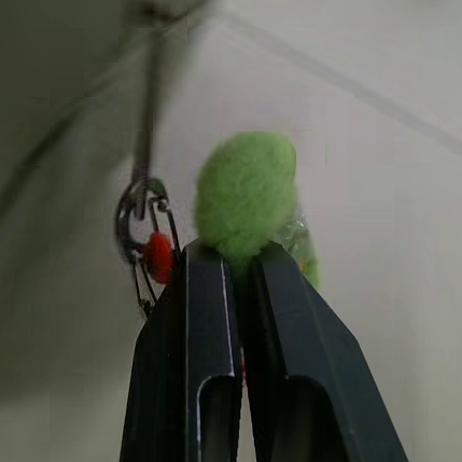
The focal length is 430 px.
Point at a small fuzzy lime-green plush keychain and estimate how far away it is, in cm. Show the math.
Pixel: (242, 196)
Edge pixels: (206, 160), (286, 222)
Size in pixels = √((286 − 206)² + (222 − 160)²) = 101 px
Physical size ≈ 2.1 cm
Distance = focal length × physical size ÷ size in pixels = 430 × 2.1 ÷ 101 = 8.9 cm
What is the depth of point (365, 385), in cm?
6.0
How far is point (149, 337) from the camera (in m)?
0.068
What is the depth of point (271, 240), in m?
0.085
